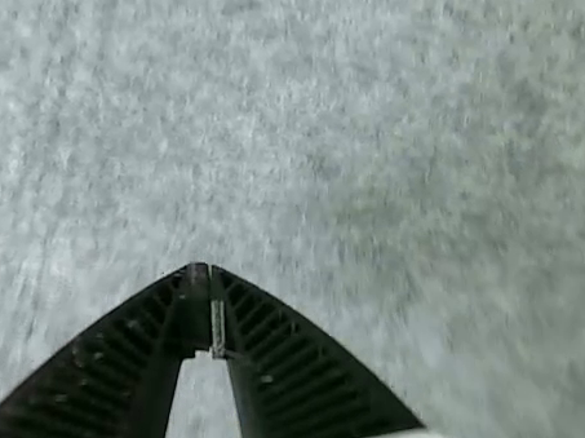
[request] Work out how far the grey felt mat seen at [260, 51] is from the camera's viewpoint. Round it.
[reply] 20cm.
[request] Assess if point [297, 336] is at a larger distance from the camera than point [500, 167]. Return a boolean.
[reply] False
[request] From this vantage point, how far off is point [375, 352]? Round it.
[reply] 21cm.
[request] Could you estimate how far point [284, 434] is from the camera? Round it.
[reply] 9cm.
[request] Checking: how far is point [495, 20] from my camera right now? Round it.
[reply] 21cm.
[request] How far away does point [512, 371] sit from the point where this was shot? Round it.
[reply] 21cm.
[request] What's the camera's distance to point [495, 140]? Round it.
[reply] 21cm.
